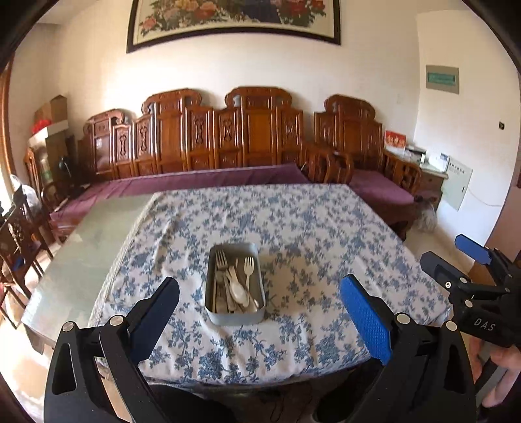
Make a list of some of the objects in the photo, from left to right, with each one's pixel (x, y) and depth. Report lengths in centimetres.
- metal fork: [221, 263]; 51.3 cm
- gray rectangular tray: [232, 251]; 53.1 cm
- white plastic spoon: [238, 293]; 41.3 cm
- metal fork: [249, 263]; 51.5 cm
- wooden sofa: [257, 127]; 142.5 cm
- blue floral tablecloth: [307, 238]; 63.1 cm
- wooden chair: [348, 125]; 146.5 cm
- wooden armchair: [388, 183]; 132.1 cm

